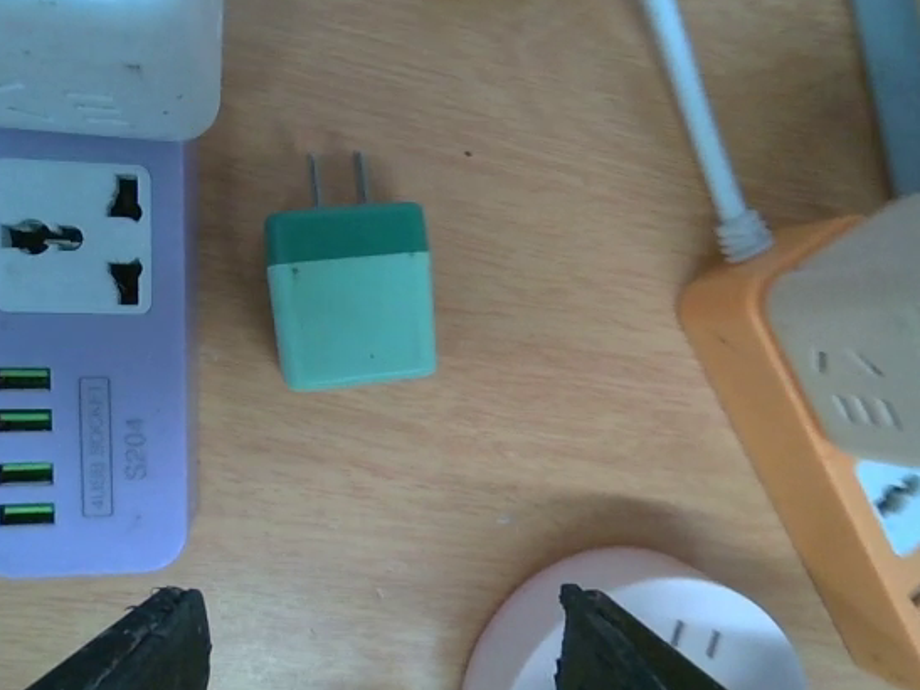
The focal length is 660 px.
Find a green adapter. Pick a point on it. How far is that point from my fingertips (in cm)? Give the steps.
Where the fingertips would meet: pixel (381, 627), depth ≈ 9.5 cm
Green adapter: pixel (345, 265), depth ≈ 16.3 cm
Ahead = object depth - fingertip depth = 16.3 - 9.5 = 6.8 cm
Right of the fingertips ≈ -0.8 cm
Down from the fingertips ≈ -6.6 cm
Total distance = √(ahead² + right² + down²) = √(6.8² + (-0.8)² + (-6.6)²) = 9.5 cm
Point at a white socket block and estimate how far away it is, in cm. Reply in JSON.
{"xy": [125, 66], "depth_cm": 10.7}
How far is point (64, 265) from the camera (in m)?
0.148
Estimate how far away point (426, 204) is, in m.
0.192
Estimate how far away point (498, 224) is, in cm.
19.6
